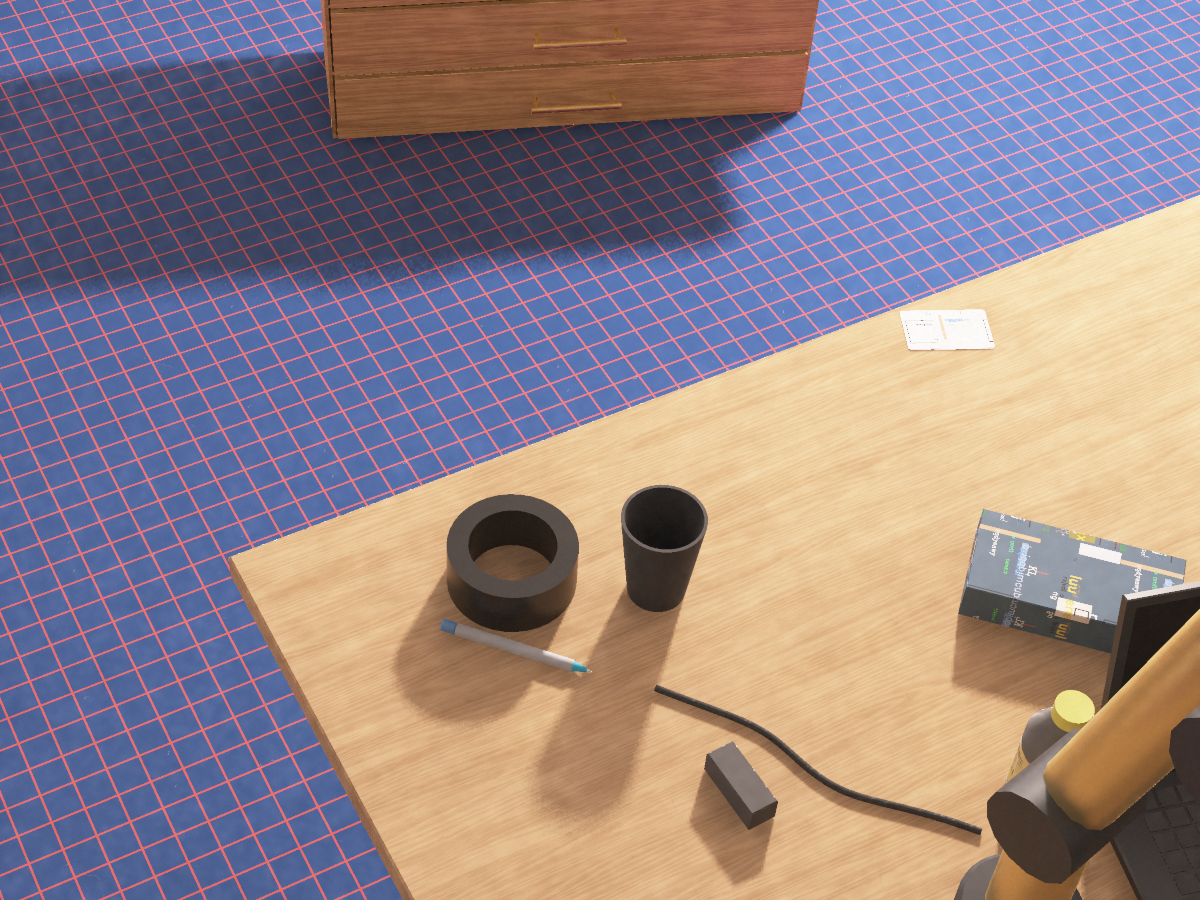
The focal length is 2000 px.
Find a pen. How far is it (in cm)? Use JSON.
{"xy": [512, 646], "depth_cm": 168.0}
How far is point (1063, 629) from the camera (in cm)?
171.3
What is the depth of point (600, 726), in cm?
164.3
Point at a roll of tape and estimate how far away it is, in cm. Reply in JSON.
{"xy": [512, 596], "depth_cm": 166.6}
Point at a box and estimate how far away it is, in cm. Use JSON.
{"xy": [1057, 579], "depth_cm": 171.9}
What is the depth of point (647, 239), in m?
3.17
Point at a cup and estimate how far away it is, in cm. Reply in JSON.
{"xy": [665, 529], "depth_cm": 172.2}
